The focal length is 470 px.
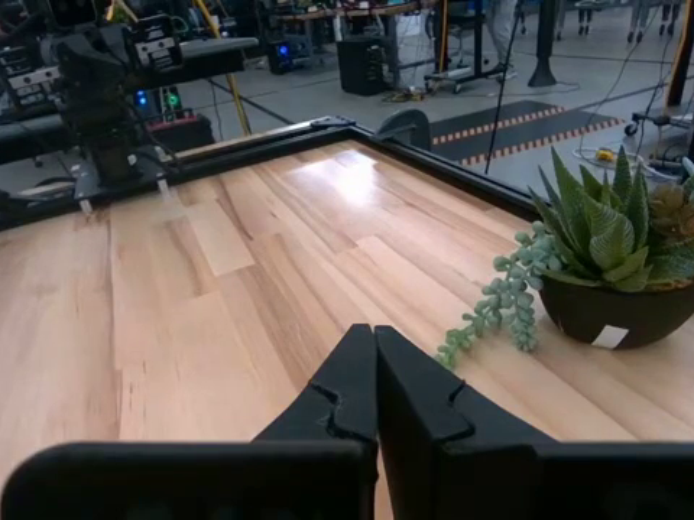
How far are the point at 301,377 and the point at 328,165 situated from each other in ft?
1.410

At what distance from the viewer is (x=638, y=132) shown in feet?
10.584

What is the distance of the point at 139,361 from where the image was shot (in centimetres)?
34.5

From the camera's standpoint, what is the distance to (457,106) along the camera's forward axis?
14.685ft

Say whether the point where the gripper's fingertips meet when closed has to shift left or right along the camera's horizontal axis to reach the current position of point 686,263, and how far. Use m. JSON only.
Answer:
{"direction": "right", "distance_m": 0.168}

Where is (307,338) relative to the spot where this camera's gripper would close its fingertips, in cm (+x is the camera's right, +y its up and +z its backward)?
(-3.7, -3.9, -23.7)

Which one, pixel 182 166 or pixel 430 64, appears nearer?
pixel 182 166

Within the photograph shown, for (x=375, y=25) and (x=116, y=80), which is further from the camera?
(x=375, y=25)

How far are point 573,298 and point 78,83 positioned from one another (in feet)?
1.616

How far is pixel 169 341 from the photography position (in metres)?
0.362

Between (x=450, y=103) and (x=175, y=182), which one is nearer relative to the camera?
(x=175, y=182)

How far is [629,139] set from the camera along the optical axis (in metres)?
3.159

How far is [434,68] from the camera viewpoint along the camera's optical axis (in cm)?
517.7

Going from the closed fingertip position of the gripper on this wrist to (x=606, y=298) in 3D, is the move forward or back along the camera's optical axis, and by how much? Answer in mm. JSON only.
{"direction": "forward", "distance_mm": 154}

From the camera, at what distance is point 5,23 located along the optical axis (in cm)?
50.9

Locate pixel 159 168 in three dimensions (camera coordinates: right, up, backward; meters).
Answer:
(-0.274, 0.134, -0.674)

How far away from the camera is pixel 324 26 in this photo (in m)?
6.324

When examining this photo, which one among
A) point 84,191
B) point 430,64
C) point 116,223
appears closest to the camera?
point 116,223

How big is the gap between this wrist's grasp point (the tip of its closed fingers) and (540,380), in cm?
21.6

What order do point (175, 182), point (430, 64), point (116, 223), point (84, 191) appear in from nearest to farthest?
point (116, 223)
point (84, 191)
point (175, 182)
point (430, 64)

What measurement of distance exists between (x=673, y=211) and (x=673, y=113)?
353.3cm

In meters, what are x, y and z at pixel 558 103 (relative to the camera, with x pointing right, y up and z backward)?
(1.854, 1.375, -4.157)

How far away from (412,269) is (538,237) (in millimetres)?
133

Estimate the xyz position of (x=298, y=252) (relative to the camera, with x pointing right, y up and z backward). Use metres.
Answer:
(-0.049, 0.008, -0.465)

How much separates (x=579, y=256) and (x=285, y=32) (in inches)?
262.63

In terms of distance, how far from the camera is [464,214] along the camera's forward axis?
49.5cm

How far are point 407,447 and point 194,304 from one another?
360 mm
